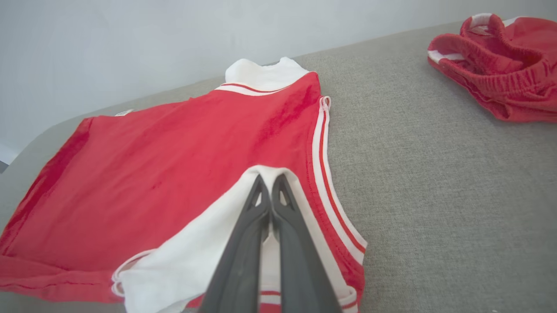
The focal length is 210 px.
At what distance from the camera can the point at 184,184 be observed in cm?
22.6

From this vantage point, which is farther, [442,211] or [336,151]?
[336,151]

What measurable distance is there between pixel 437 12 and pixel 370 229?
0.504 m

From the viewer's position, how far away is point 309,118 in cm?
23.3

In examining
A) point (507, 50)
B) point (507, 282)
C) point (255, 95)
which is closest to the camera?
point (507, 282)

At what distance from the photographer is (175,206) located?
0.213 metres

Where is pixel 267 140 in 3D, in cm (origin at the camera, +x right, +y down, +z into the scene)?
(-1.1, -3.4, 22.7)

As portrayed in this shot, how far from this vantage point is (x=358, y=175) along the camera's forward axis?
0.186 metres

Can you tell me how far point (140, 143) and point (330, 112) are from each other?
9.90 inches

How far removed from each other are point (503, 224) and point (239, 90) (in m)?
0.301

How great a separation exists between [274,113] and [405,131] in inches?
5.20

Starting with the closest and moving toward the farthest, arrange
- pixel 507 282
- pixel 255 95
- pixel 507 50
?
1. pixel 507 282
2. pixel 507 50
3. pixel 255 95

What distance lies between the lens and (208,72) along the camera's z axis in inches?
21.38

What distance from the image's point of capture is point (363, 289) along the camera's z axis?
0.141 m

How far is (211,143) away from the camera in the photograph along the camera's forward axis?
0.250 metres

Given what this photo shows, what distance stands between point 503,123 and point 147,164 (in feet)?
1.222

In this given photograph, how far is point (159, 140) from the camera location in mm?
281

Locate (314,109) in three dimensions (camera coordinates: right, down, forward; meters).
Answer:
(0.040, -0.070, 0.238)

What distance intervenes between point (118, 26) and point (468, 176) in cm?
68.4

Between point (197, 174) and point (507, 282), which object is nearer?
point (507, 282)

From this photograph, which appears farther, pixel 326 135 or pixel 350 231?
pixel 326 135

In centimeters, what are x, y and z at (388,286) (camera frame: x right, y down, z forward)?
(7.4, 7.7, 14.0)

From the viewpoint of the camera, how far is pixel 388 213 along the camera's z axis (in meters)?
0.163
